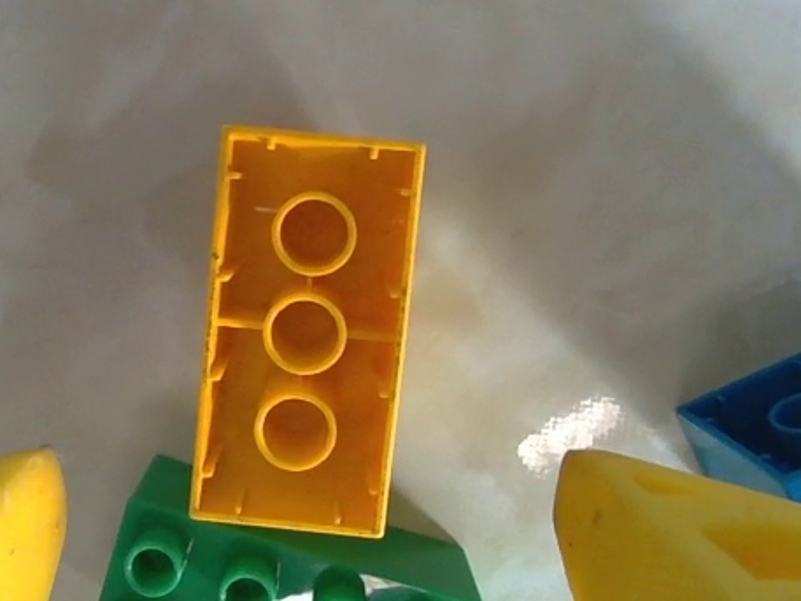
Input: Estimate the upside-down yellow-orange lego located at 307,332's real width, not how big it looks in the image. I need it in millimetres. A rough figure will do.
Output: 31
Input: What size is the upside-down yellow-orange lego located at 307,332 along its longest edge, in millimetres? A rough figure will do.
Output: 63
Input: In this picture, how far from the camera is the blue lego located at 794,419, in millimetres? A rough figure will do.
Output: 116
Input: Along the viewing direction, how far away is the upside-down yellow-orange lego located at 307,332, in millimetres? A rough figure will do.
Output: 113
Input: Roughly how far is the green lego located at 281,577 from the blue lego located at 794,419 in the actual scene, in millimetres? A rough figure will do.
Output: 91
